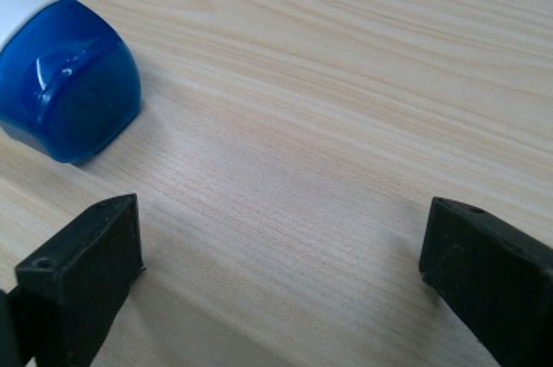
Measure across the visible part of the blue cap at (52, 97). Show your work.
Physical span: about 4.4 cm
Endpoints: (14, 136), (116, 34)
Apparent span = sqrt((116 - 14)^2 + (136 - 34)^2) = 144 px
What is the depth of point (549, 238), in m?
0.105
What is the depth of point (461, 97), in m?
0.133
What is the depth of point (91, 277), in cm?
6.5
